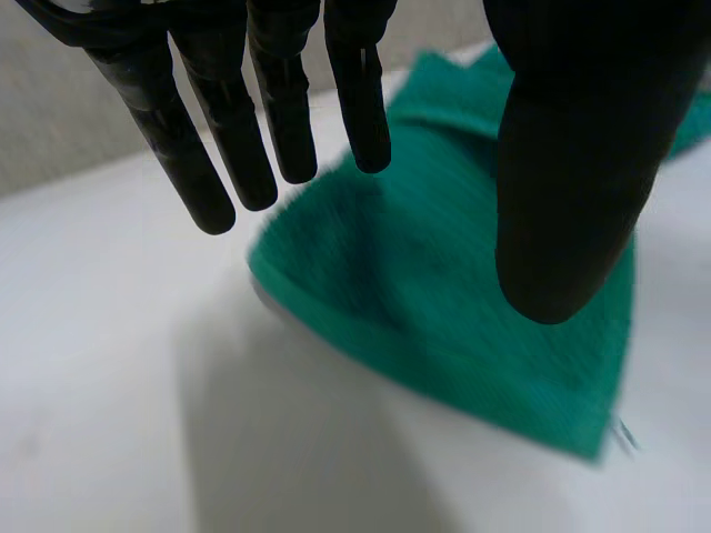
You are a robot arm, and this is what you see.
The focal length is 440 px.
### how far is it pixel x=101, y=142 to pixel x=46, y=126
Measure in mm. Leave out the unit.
70

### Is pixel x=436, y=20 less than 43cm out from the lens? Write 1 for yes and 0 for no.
0

